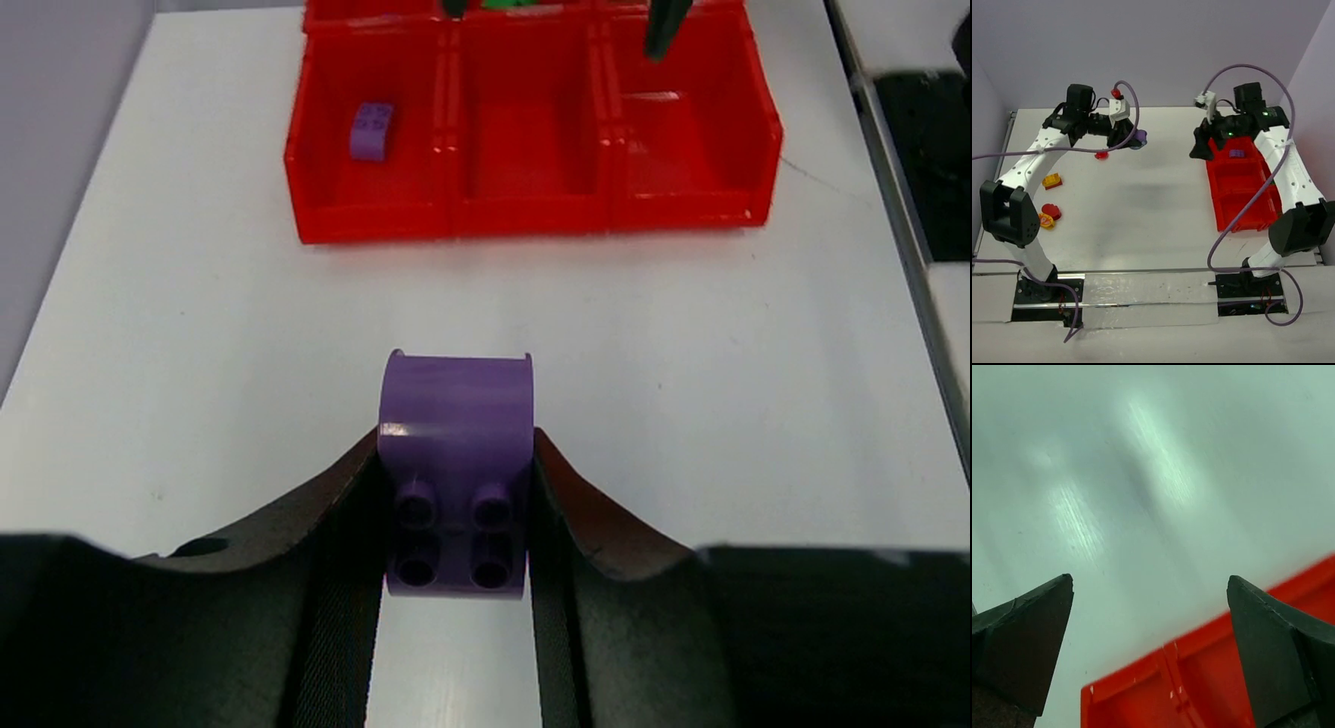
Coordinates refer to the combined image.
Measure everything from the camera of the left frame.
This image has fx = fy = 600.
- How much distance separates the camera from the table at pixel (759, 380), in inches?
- 16.7 in
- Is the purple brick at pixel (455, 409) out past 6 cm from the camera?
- yep
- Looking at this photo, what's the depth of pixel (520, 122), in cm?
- 53.7 cm
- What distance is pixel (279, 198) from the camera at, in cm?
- 52.0 cm
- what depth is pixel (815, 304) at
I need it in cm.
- 44.7 cm
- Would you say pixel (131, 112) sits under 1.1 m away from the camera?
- yep
